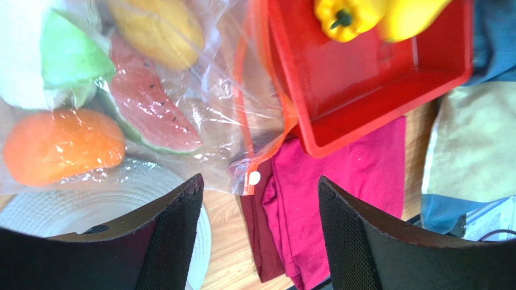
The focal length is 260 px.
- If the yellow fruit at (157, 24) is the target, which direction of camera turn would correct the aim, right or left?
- Left
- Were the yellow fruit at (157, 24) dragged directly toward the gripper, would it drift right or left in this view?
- Right
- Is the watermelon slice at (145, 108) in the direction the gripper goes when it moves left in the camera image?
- Yes
